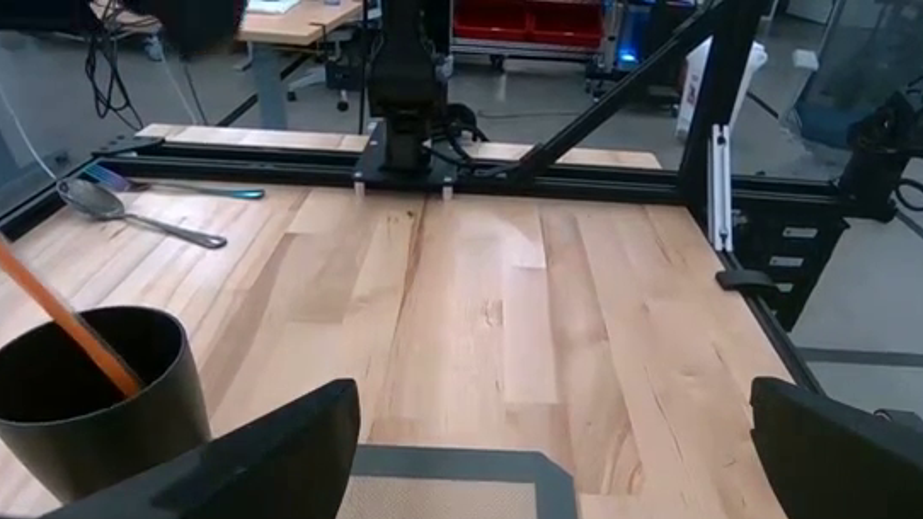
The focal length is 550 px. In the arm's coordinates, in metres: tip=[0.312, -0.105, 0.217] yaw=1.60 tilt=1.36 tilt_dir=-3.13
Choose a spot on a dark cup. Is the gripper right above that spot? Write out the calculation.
Dark cup: pixel (87, 436)
Spot straight below the gripper: below the picture
Error right in the picture ≈ -0.169 m
Error up in the picture ≈ 0.075 m
Picture right, in the arm's axes = (cos(yaw), sin(yaw)) = (cos(1.60), sin(1.60)) = (-0.029, 1.000)
Picture up, in the arm's axes = (-sin(yaw), cos(yaw)) = (-1.000, -0.029)
Move = error right × picture right + error up × picture up = -0.169 × (-0.029, 1.000) + 0.075 × (-1.000, -0.029) = (-0.070, -0.171) m
New position = tip + move = (0.312, -0.105) + (-0.070, -0.171) = (0.242, -0.276) m
Distance to move = √((-0.070)² + (-0.171)²) = 0.185 m
Lined up (within 0.02 m)? 0.185 ≥ 0.02, so no
